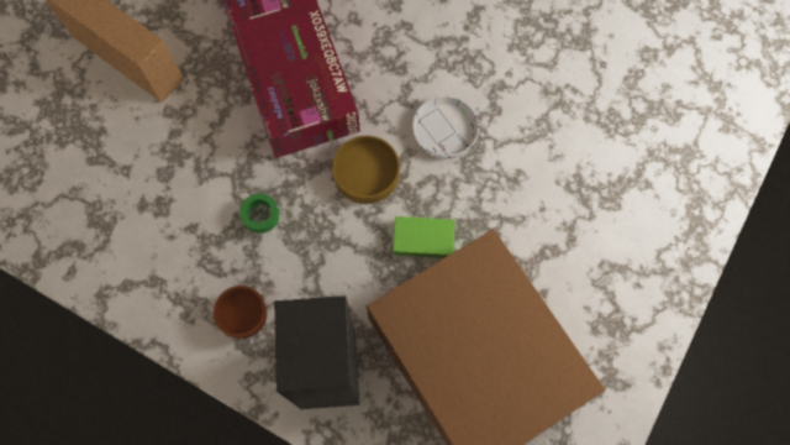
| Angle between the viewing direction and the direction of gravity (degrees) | 18 |
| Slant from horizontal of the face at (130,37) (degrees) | 0 |
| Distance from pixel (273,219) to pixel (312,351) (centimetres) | 28.3 |
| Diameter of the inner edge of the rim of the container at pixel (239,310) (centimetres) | 5.6 |
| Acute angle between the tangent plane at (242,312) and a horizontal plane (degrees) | 0 |
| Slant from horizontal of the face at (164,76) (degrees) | 90 |
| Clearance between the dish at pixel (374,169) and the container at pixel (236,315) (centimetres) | 16.8 |
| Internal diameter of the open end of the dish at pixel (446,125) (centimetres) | 8.5 |
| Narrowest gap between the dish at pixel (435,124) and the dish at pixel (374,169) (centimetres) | 3.4 |
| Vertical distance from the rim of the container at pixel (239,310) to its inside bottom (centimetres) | 2.1 |
